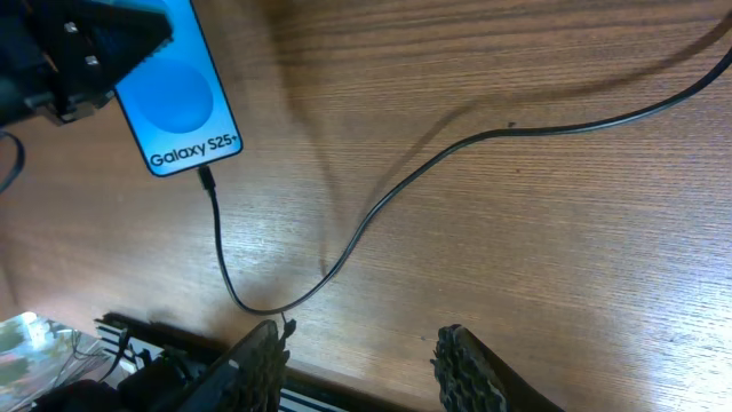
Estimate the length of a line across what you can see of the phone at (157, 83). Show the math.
Physical size ≈ 7.4 cm
Edges: (118, 98), (213, 63)
Size in pixels = √((213 − 118)² + (98 − 63)²) = 101 px
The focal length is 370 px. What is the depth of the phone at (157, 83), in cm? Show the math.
Distance from the camera = focal length × physical size ÷ size in pixels = 370 × 7.4 ÷ 101 = 27.1 cm
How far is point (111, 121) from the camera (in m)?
0.45
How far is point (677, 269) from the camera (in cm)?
22.6
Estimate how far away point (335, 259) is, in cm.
34.7
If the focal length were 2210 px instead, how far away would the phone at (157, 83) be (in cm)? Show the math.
Distance from the camera = focal length × physical size ÷ size in pixels = 2210 × 7.4 ÷ 101 = 161.9 cm
